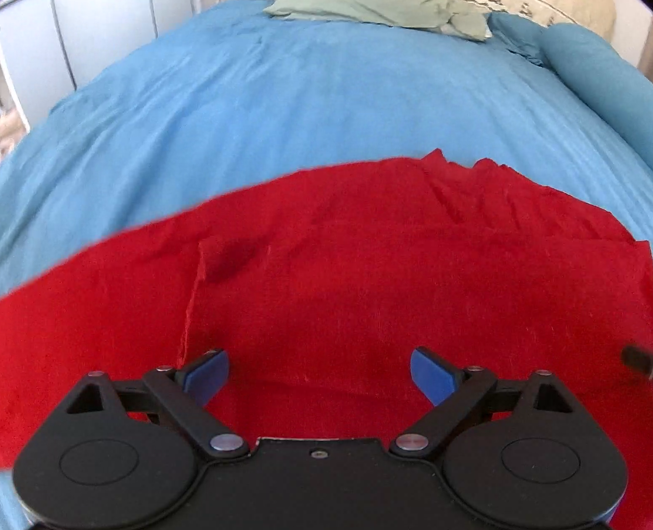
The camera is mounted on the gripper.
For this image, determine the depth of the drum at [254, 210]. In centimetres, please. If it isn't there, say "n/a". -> n/a
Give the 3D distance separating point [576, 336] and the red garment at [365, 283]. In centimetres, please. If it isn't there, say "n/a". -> Straight-line distance, point [576, 336] to the red garment at [365, 283]: 15.3 cm.
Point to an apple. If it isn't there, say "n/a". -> n/a
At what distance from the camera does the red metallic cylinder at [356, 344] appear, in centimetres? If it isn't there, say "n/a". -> n/a
